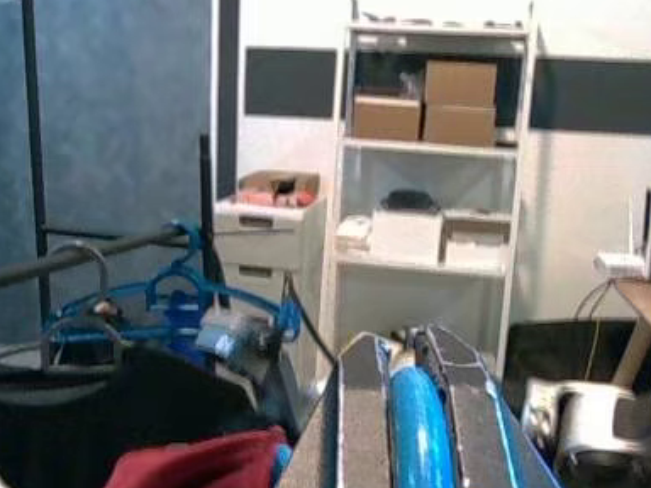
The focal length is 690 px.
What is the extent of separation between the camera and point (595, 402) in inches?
17.44

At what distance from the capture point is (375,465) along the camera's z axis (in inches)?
2.93

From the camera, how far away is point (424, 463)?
72 millimetres

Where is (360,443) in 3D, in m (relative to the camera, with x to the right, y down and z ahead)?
(0.004, 0.023, 0.077)

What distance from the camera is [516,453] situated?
3.06 inches

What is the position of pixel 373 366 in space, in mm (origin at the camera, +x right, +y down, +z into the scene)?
(6, 16, 88)

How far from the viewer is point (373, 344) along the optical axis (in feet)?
0.306

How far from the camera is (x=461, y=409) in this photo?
0.083m

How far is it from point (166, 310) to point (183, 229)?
11.8cm

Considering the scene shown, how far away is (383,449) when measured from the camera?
0.250 ft

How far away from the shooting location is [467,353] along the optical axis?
9.7 cm

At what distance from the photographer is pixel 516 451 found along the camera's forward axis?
78mm

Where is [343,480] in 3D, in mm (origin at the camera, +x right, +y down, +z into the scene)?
(2, 26, 73)
